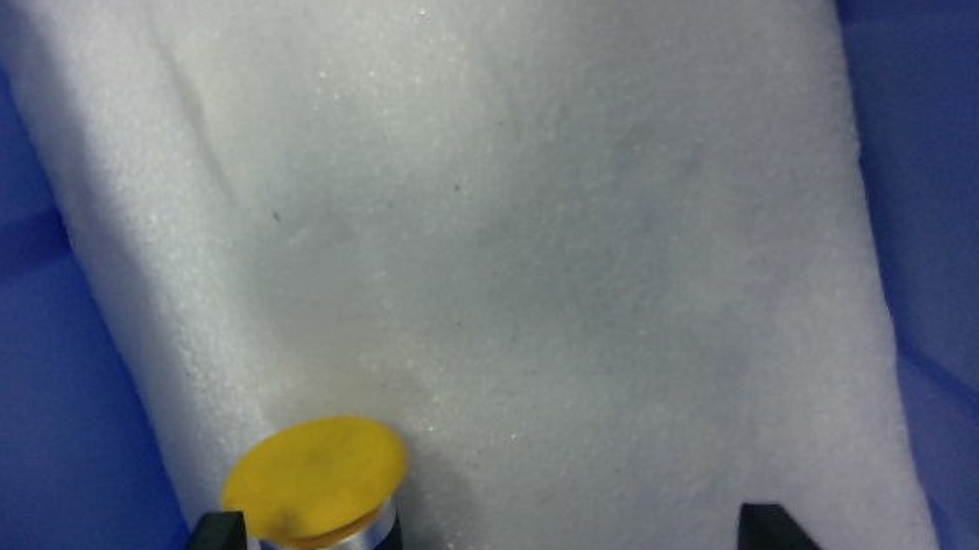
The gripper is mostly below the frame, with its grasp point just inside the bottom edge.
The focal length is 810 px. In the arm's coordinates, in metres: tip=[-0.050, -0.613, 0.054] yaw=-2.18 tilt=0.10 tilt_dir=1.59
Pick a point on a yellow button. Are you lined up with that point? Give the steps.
Yellow button: at (316, 482)
Going straight down, the gripper lands at: (487, 468)
Error right in the picture ≈ -0.035 m
Error up in the picture ≈ 0.006 m
Picture right, in the arm's axes = (cos(yaw), sin(yaw)) = (cos(-2.18), sin(-2.18)) = (-0.572, -0.820)
Picture up, in the arm's axes = (-sin(yaw), cos(yaw)) = (0.820, -0.572)
Move = error right × picture right + error up × picture up = -0.035 × (-0.572, -0.820) + 0.006 × (0.820, -0.572) = (0.025, 0.025) m
New position = tip + move = (-0.050, -0.613) + (0.025, 0.025) = (-0.025, -0.588) m
Distance to move = √(0.025² + 0.025²) = 0.035 m
Lined up (within 0.02 m)? 0.035 ≥ 0.02, so no
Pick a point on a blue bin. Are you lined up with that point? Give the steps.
Blue bin: at (20, 517)
Going straight down, the gripper lands at: (487, 468)
Error right in the picture ≈ -0.087 m
Error up in the picture ≈ 0.009 m (measured parallel to the ground, though from here the point appears below the landing spot)
Picture right, in the arm's axes = (cos(yaw), sin(yaw)) = (cos(-2.18), sin(-2.18)) = (-0.572, -0.820)
Picture up, in the arm's axes = (-sin(yaw), cos(yaw)) = (0.820, -0.572)
Move = error right × picture right + error up × picture up = -0.087 × (-0.572, -0.820) + 0.009 × (0.820, -0.572) = (0.057, 0.066) m
New position = tip + move = (-0.050, -0.613) + (0.057, 0.066) = (0.007, -0.547) m
Distance to move = √(0.057² + 0.066²) = 0.087 m
Lined up (within 0.02 m)? 0.087 ≥ 0.02, so no
